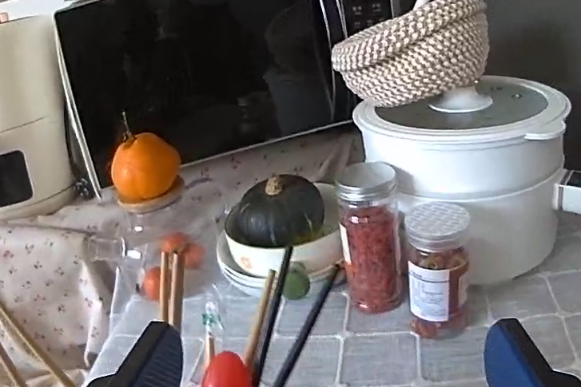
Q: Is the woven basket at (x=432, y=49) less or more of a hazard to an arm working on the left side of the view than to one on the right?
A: Less.
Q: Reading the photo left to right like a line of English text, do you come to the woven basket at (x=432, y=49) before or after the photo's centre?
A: After.
